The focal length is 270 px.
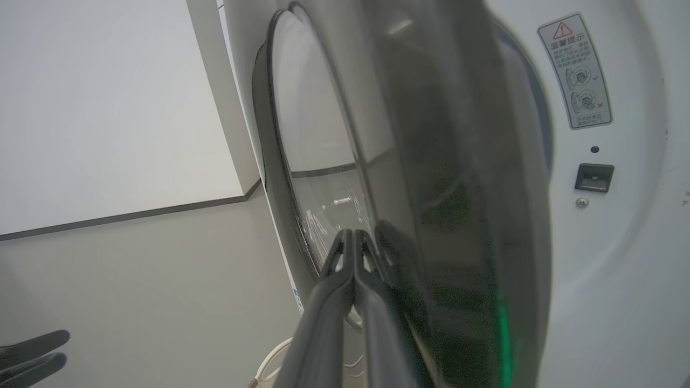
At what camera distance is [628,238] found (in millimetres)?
171

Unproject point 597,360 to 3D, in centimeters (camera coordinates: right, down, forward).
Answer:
(20.8, 13.8, 21.0)

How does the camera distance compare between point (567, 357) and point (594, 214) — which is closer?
point (594, 214)

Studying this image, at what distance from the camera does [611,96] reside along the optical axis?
158mm

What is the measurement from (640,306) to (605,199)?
8.1cm

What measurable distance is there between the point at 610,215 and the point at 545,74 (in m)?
0.107

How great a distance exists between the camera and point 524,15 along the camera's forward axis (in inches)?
6.89

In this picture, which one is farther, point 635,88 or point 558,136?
point 558,136

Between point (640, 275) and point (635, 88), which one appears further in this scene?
point (640, 275)

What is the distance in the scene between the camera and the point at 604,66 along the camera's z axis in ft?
0.506

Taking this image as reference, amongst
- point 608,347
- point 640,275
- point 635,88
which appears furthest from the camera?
point 608,347

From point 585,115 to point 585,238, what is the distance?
0.090m

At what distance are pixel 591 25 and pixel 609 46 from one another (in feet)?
0.055

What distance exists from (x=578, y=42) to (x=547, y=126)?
0.057m

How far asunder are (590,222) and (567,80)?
0.103 metres

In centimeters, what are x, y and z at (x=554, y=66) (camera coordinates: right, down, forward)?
(14.1, -8.7, 17.4)

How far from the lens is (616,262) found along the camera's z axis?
0.590 ft

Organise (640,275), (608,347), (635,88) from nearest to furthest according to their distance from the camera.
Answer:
(635,88), (640,275), (608,347)

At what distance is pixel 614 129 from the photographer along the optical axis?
16.2cm

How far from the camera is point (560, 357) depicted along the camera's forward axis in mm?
229

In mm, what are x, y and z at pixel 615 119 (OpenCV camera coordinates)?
(170, -48, 160)

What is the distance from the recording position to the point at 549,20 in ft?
0.545

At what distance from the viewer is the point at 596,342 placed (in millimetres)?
206
